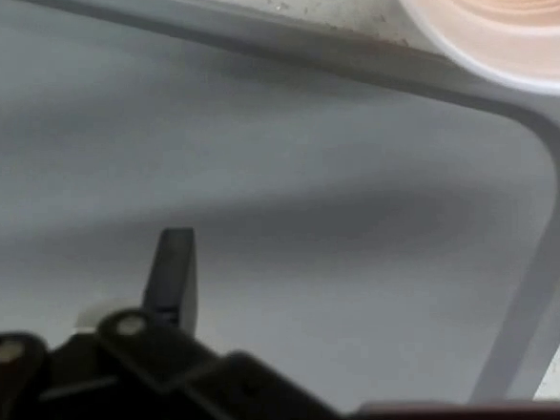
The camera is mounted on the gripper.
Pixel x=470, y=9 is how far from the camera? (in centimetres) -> Approximately 19.0 cm.
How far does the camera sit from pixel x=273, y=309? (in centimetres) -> Close to 33.2 cm.
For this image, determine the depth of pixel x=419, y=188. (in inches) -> About 11.8 in from the camera.
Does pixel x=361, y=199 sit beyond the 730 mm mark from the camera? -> Nope
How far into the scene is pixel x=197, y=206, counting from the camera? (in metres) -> It's about 0.311 m away.
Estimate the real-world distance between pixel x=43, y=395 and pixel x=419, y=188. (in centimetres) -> Estimated: 22.1 cm.
